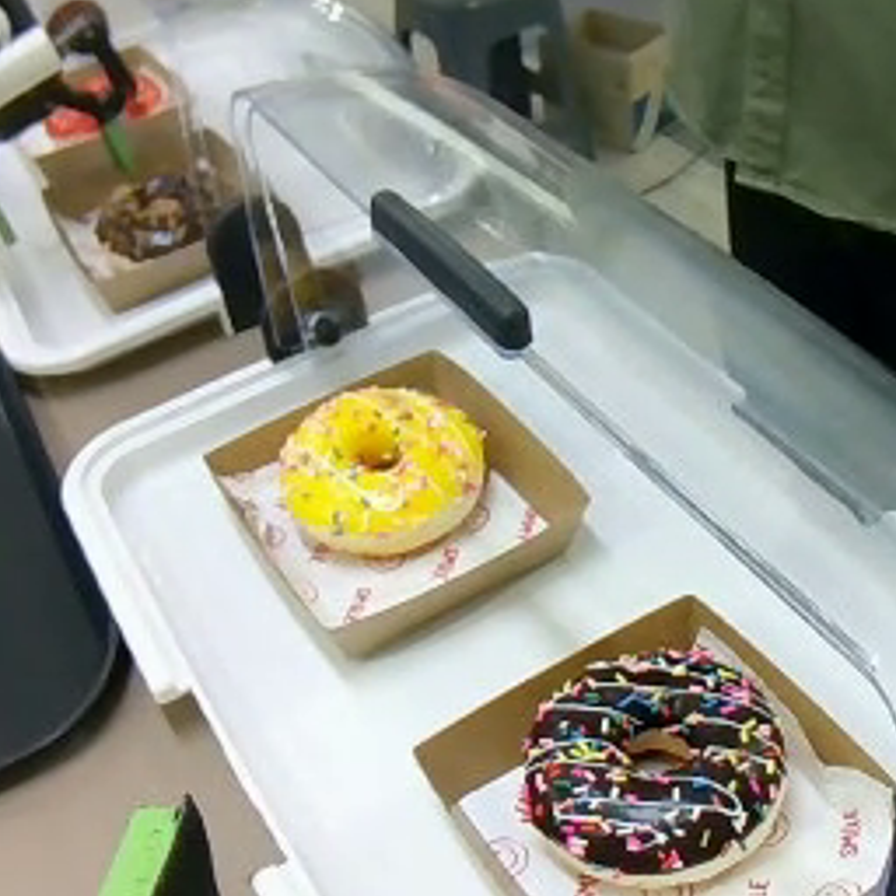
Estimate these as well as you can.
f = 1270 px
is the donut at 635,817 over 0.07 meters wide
yes

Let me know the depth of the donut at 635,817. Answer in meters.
0.416 meters

